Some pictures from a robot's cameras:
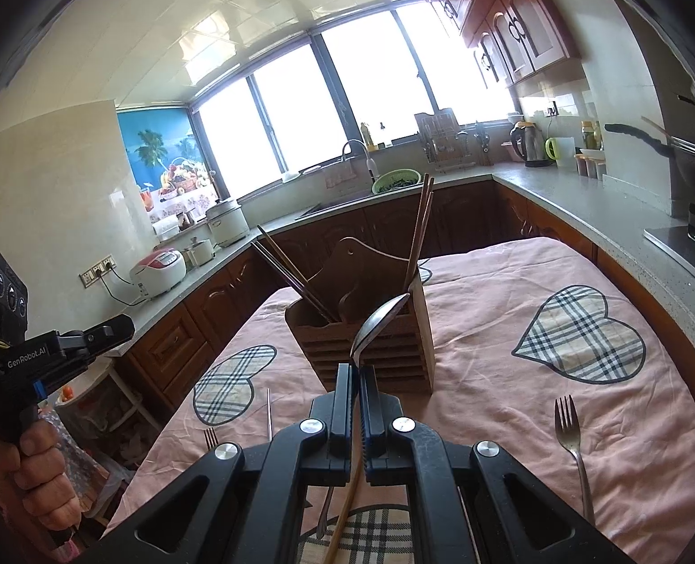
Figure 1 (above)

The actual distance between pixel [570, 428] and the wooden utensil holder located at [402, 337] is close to 19.9 cm.
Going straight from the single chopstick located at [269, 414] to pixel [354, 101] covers 269.7 cm.
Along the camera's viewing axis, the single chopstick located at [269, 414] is 32.9 cm out.
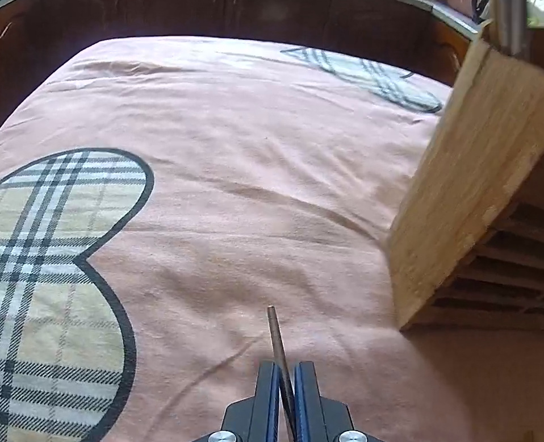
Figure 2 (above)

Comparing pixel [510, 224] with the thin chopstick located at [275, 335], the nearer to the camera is pixel [510, 224].
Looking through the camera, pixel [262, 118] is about 29.6 cm away.
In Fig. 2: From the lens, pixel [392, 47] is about 130.3 cm away.
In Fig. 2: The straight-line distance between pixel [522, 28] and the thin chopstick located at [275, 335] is 17.7 cm.
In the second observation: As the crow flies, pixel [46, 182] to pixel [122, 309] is 12.5 cm.
